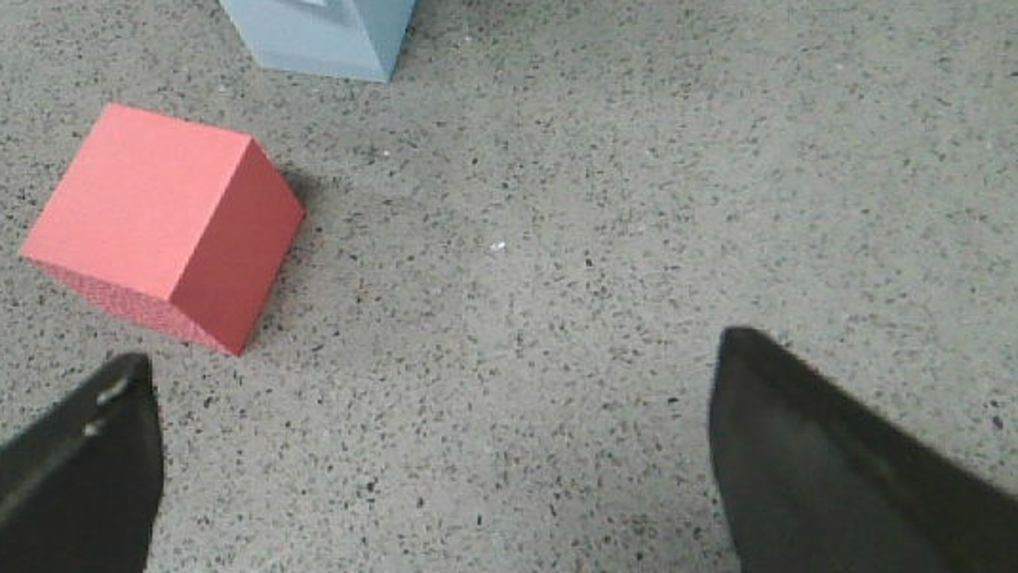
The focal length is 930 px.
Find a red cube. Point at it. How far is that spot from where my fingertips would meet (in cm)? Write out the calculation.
Where the fingertips would meet: pixel (450, 412), depth ≈ 11.7 cm
Red cube: pixel (172, 219), depth ≈ 30.8 cm
Ahead = object depth - fingertip depth = 30.8 - 11.7 = 19.1 cm
Right of the fingertips ≈ -8.6 cm
Down from the fingertips ≈ -1.1 cm
Straight-line distance = √(ahead² + right² + down²) = √(19.1² + (-8.6)² + (-1.1)²) = 21.0 cm
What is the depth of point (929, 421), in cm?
29.0
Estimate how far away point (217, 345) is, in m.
0.33
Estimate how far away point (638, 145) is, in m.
0.35
